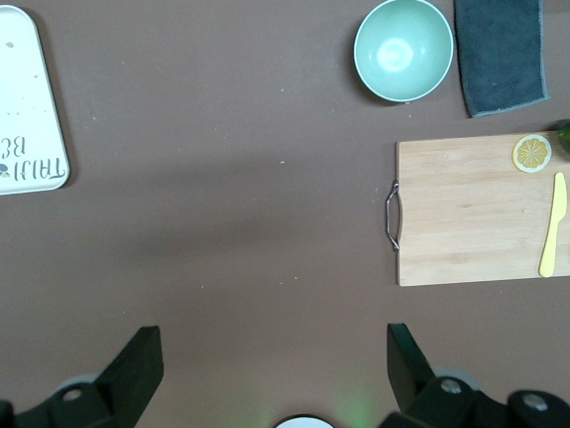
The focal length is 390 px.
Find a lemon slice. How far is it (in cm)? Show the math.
Location: (532, 150)
Endpoints: (517, 168), (546, 139)
Apparent span = sqrt((546 - 517)^2 + (168 - 139)^2) = 41 px
Physical span: about 5.9 cm
Distance from the camera = focal length * physical span / apparent span = 390 * 5.9 / 41 = 56.1 cm
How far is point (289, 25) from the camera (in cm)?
55.1
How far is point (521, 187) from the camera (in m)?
0.597
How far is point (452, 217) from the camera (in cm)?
60.7
